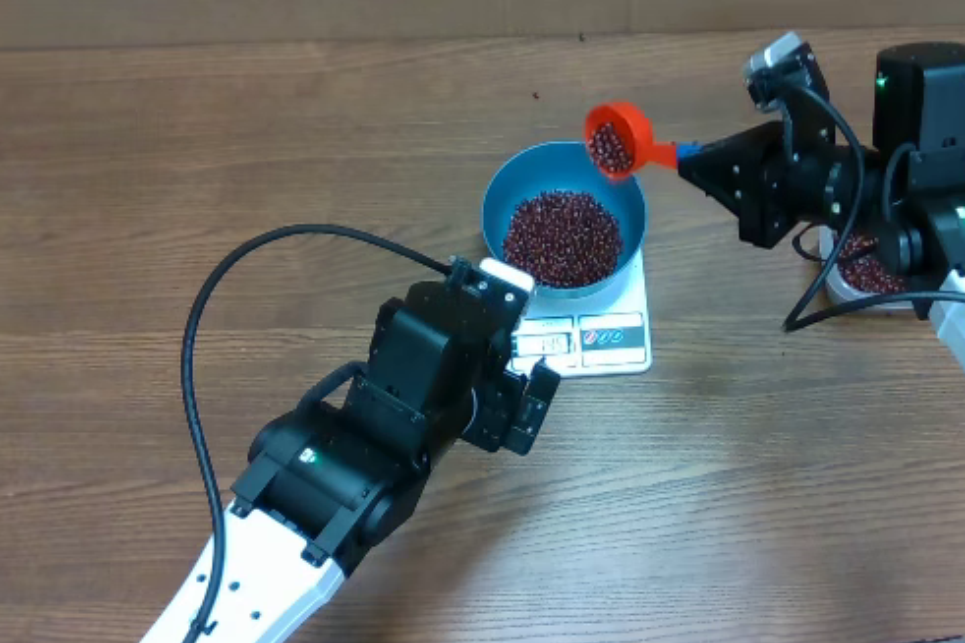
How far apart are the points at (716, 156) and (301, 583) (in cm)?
43.5
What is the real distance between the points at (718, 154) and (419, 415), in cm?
32.5
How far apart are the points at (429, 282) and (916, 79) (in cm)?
32.0
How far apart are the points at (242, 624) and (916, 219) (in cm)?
43.5
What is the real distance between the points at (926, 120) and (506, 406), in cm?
32.7
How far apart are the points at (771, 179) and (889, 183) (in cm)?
7.9
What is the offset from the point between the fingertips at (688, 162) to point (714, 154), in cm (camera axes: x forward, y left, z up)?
-3.8, -1.4, -0.2
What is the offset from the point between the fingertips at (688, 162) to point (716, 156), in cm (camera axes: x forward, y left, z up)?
-3.9, -1.5, -0.3
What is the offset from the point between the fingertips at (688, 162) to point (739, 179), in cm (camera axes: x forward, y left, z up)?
-1.4, -3.8, -1.7
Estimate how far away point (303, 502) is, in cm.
46.3
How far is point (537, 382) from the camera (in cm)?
65.0
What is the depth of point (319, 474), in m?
0.471
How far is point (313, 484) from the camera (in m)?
0.468
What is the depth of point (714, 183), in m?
0.707
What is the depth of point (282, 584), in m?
0.445
